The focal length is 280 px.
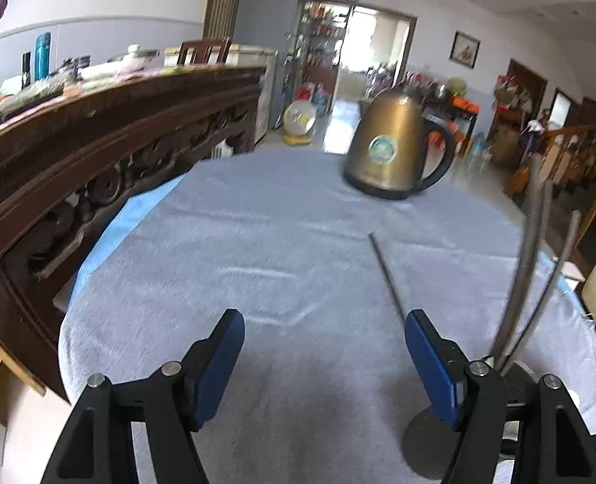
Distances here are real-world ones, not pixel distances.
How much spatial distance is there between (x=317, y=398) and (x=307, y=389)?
1.3cm

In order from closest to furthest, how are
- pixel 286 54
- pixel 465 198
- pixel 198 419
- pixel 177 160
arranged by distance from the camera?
pixel 198 419 → pixel 177 160 → pixel 465 198 → pixel 286 54

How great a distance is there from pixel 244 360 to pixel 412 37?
488.8cm

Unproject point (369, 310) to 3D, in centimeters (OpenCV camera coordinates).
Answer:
(8.2, 7.9, 30.6)

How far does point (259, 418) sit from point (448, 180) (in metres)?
2.953

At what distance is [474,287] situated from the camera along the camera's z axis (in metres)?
0.354

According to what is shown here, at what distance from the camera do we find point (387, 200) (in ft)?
1.743

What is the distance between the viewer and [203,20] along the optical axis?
1.741 metres

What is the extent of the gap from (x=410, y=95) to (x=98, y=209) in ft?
1.912

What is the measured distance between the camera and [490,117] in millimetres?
3649

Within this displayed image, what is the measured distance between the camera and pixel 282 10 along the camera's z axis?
2.070 m

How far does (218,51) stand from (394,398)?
151.4 cm

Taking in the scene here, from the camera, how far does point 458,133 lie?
355.0cm

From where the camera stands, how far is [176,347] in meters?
0.237

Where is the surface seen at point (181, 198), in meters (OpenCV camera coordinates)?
(-0.202, -0.075, 0.442)

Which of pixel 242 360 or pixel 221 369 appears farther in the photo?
pixel 242 360

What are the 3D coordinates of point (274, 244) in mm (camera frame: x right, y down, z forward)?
(-33, 4, 380)

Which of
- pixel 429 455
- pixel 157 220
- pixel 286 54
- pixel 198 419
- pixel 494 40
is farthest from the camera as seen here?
pixel 494 40

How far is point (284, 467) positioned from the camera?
6.42 inches

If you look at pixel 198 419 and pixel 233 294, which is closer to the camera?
pixel 198 419

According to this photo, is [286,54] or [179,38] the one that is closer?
[179,38]

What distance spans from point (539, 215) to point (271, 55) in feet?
8.356

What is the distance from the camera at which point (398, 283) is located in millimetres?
347
